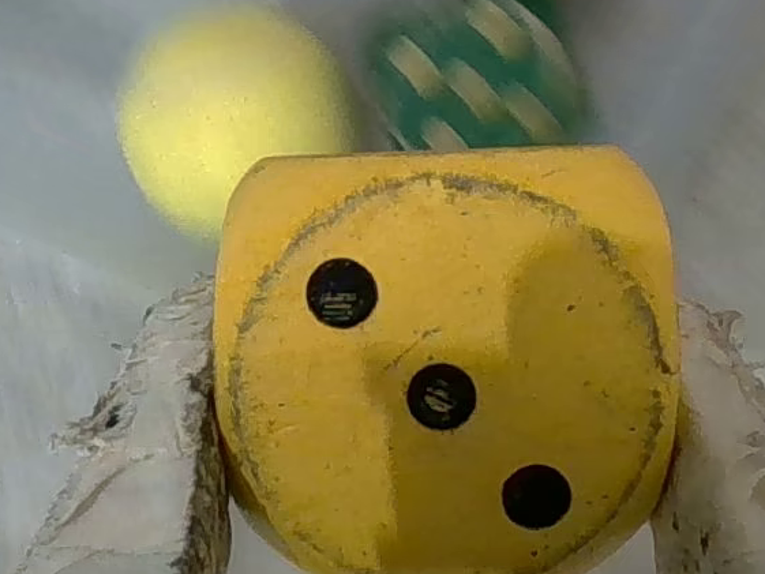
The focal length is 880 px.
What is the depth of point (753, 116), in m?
0.243
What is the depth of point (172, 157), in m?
0.223
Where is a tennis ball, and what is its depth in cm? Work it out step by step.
Pixel: (231, 113)
Edge pixels: (131, 171), (324, 48)
Span in the image = √((324 − 131)² + (171 − 48)²) = 229 px
True span ≈ 6.0 cm
Depth = focal length × true span / span in the image = 880 × 6.0 / 229 = 23.1 cm
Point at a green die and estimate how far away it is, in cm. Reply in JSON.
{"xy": [472, 71], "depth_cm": 20.4}
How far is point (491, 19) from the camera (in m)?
0.202
